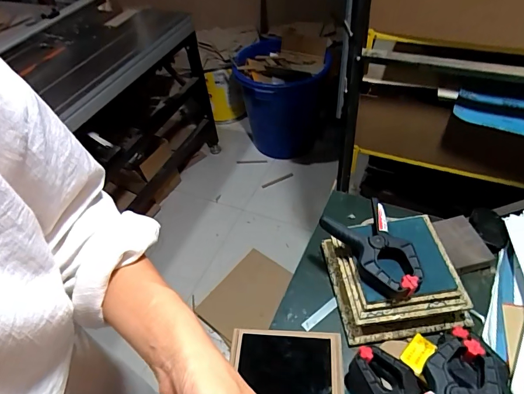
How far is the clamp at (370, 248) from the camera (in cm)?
55.7
